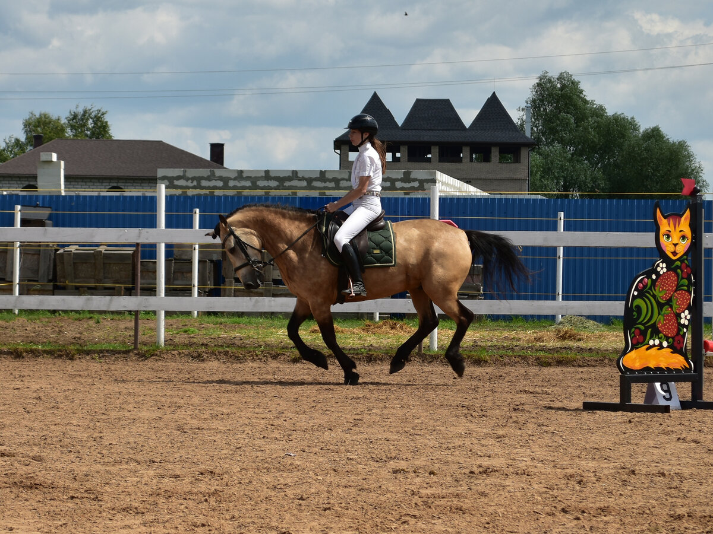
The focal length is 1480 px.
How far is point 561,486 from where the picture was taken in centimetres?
735

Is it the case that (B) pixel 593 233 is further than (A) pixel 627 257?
No

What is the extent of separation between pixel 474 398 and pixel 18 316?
57.6 feet

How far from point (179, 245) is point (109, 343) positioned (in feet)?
39.6

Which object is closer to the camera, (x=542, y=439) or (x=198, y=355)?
(x=542, y=439)

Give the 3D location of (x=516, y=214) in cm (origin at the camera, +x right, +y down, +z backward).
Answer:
(343, -113, -3169)

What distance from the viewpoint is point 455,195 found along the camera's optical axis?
129ft

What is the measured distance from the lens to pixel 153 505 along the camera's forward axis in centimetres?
671

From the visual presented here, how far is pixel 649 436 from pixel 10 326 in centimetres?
1686

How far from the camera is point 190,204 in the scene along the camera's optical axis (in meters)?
33.4

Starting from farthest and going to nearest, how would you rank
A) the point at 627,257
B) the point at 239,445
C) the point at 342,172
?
the point at 342,172 > the point at 627,257 > the point at 239,445

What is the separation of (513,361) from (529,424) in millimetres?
7523

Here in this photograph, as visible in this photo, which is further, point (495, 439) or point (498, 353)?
point (498, 353)

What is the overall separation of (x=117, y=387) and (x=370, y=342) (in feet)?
25.1

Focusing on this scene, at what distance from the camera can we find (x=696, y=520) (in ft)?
20.7

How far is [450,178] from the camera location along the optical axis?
44.5 meters

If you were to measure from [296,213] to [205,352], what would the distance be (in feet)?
12.8

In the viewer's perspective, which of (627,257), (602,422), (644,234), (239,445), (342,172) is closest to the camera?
(239,445)

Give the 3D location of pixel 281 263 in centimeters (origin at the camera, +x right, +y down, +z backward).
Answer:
(-77, -4, -1507)

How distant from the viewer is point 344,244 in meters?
14.4

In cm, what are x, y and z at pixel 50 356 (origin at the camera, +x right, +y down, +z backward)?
(-380, 112, -1833)

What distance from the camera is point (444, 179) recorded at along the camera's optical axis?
4225 cm

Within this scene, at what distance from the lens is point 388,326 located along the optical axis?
83.8 feet
